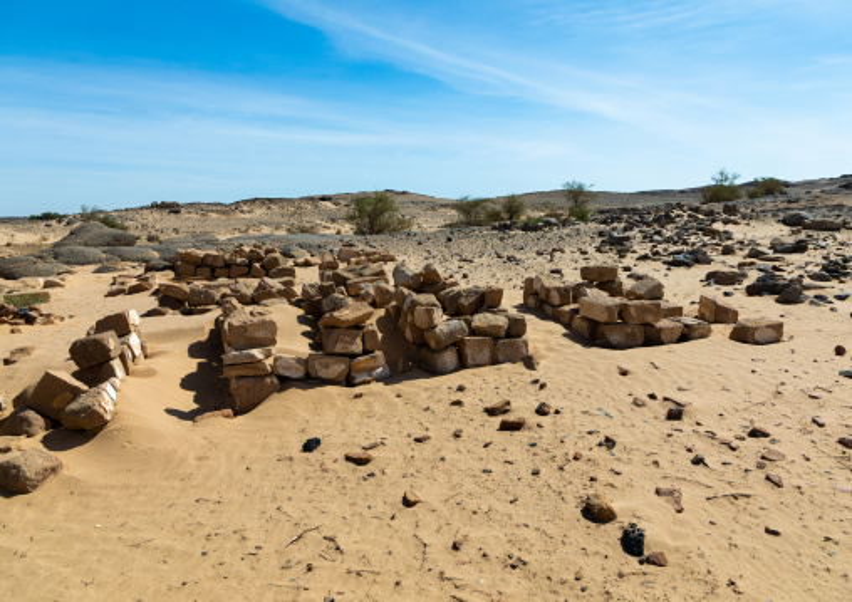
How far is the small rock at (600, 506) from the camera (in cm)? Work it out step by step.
Endpoints: (583, 509), (615, 509)
True size ≈ 22.2 cm
Size in the image = 615 − 583 = 32 px
Focal length ≈ 550 px
Depth = focal length × true size / size in the image = 550 × 22.2 / 32 = 381.6 cm
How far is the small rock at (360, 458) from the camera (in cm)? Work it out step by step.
Endpoints: (344, 458), (372, 458)
True size ≈ 25.2 cm
Size in the image = 372 − 344 = 28 px
Depth = focal length × true size / size in the image = 550 × 25.2 / 28 = 495.0 cm
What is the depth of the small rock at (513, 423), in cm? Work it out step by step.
Endpoints: (498, 425), (526, 423)
True size ≈ 26.0 cm
Size in the image = √((526 − 498)² + (425 − 423)²) = 28 px
Depth = focal length × true size / size in the image = 550 × 26.0 / 28 = 510.7 cm
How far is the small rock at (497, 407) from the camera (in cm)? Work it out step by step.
Endpoints: (484, 412), (511, 402)
True size ≈ 28.9 cm
Size in the image = √((511 − 484)² + (412 − 402)²) = 29 px
Depth = focal length × true size / size in the image = 550 × 28.9 / 29 = 548.1 cm
